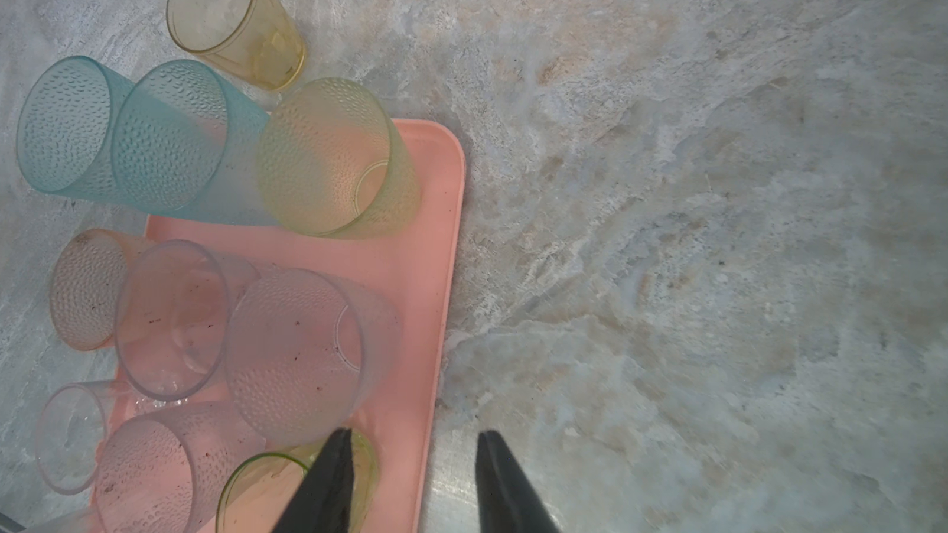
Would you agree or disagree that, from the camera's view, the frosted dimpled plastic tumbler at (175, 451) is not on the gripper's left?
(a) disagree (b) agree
a
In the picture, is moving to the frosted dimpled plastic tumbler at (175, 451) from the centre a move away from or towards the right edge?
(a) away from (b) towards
a
